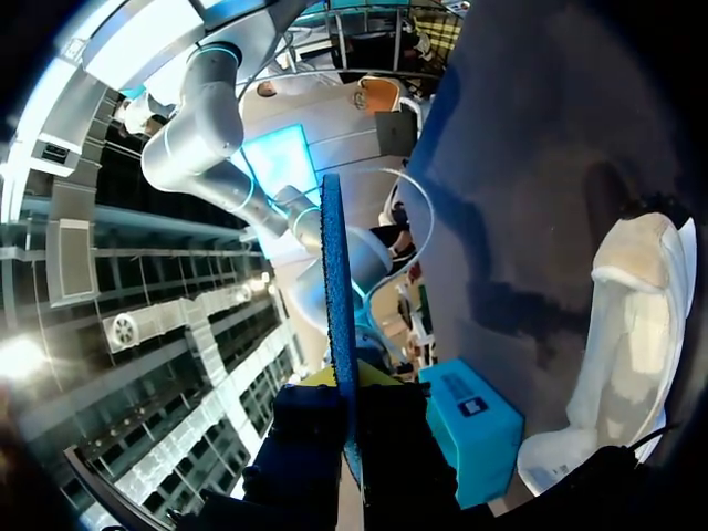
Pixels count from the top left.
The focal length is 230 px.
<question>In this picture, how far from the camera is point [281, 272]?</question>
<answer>2.36 meters</answer>
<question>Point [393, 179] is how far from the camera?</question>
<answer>2.02 meters</answer>
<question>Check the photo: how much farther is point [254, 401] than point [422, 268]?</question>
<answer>4.21 meters</answer>
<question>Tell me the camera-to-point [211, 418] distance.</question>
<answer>3.19 meters</answer>
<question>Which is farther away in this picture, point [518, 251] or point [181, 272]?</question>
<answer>point [181, 272]</answer>
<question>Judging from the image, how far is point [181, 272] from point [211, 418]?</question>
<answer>3.26 meters</answer>
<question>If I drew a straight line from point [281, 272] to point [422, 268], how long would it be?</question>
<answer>1.77 meters</answer>
